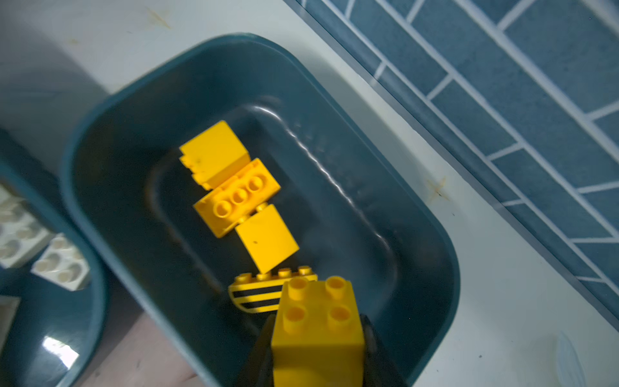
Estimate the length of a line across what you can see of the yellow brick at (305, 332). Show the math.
Actual size ≈ 2.8 cm
Endpoints: (273, 332), (362, 332)
Apparent size = 362 - 273 = 89 px
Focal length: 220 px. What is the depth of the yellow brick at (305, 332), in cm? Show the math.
Distance = focal length × actual size / apparent size = 220 × 2.8 / 89 = 6.9 cm
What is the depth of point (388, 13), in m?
0.215
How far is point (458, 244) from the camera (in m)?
0.235
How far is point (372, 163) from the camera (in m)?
0.171
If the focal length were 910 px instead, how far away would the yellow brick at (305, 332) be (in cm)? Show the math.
Distance = focal length × actual size / apparent size = 910 × 2.8 / 89 = 28.6 cm
